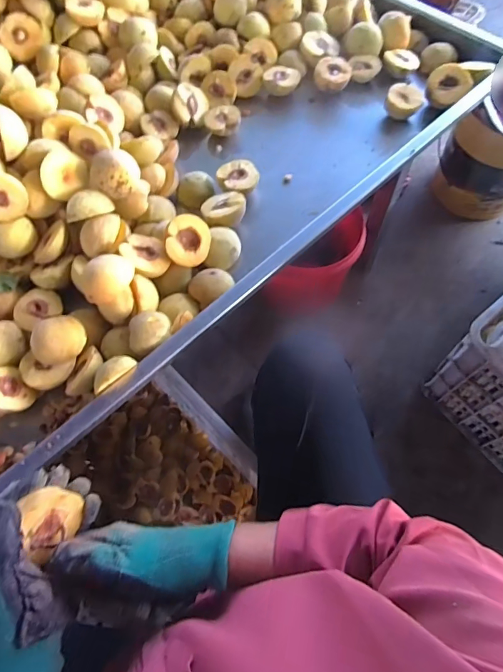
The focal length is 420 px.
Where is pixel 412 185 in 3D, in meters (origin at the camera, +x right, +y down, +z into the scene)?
(0.499, -0.466, 1.291)

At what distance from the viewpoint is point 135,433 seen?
32.00 inches

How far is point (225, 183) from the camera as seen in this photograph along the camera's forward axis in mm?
669

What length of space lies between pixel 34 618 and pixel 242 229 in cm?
56.9

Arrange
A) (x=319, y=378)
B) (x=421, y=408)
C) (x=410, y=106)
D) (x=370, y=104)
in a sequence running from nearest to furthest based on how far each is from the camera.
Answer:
(x=319, y=378)
(x=410, y=106)
(x=370, y=104)
(x=421, y=408)

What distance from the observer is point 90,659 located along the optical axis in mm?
386

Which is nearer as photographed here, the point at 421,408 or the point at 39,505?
the point at 39,505

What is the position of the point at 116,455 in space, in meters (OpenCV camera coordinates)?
(-0.256, 0.227, 0.794)

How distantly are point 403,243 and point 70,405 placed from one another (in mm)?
946

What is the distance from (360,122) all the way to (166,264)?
49.3cm

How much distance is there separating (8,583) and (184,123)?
72.0 centimetres

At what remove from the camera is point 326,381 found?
0.500 meters

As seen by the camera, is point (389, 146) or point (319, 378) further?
point (389, 146)

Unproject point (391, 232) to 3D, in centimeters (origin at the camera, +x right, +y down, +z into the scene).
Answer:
(38.7, -28.7, 115.7)

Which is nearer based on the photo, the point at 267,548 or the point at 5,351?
the point at 267,548

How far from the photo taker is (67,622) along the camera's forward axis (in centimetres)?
37.3

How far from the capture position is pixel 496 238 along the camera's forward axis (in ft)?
3.827

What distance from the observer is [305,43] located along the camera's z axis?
0.819 meters

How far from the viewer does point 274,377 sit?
53.9 centimetres

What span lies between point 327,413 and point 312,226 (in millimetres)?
271

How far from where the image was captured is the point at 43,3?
0.765 metres

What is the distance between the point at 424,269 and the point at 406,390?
0.346m

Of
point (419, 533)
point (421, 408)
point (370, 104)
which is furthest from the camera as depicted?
point (421, 408)
